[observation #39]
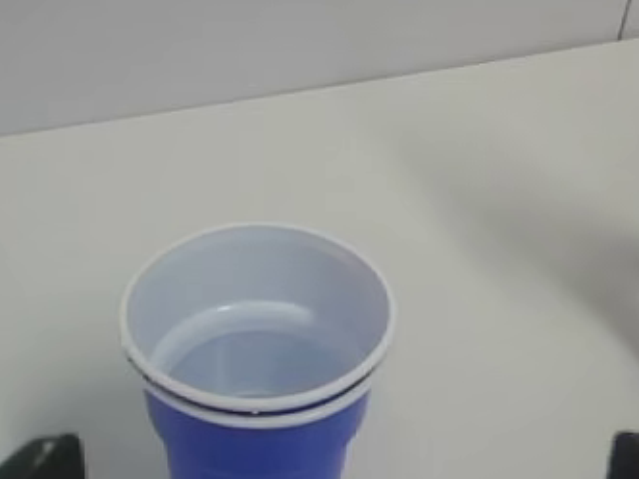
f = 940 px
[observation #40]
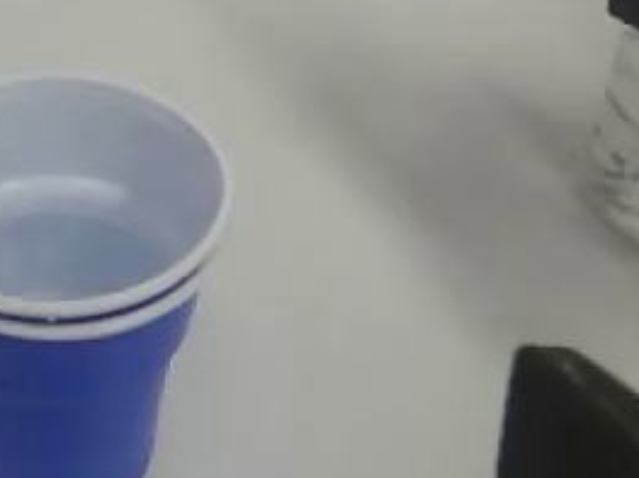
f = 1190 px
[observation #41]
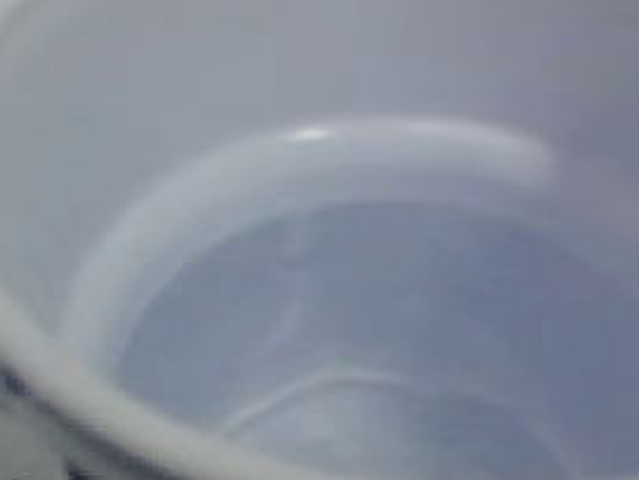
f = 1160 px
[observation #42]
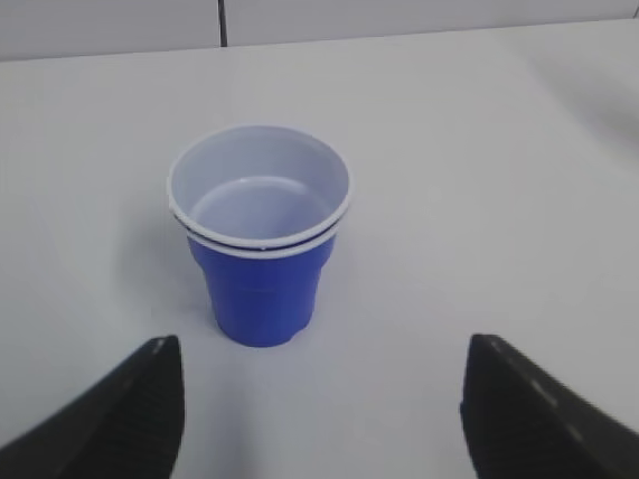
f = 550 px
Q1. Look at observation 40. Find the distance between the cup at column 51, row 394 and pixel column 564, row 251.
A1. 192 millimeters

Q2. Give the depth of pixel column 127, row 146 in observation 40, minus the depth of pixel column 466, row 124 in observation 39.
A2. -226 millimeters

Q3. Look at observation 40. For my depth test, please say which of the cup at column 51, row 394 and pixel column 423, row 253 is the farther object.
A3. pixel column 423, row 253

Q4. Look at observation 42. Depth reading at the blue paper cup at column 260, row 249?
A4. 194 millimeters

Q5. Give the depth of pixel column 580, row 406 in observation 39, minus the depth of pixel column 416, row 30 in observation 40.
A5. -116 millimeters

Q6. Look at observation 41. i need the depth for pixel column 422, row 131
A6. 123 millimeters

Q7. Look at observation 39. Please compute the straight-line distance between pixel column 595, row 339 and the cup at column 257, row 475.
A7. 180 millimeters

